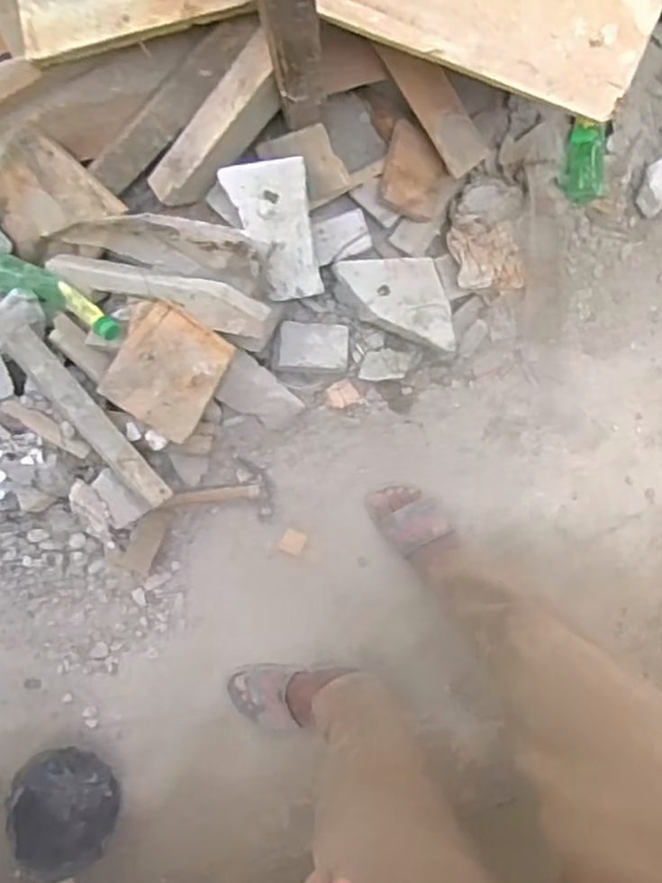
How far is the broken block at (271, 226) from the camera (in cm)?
101.7
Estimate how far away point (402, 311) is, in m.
1.103
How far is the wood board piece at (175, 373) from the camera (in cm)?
104.8
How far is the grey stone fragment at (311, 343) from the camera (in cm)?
114.5
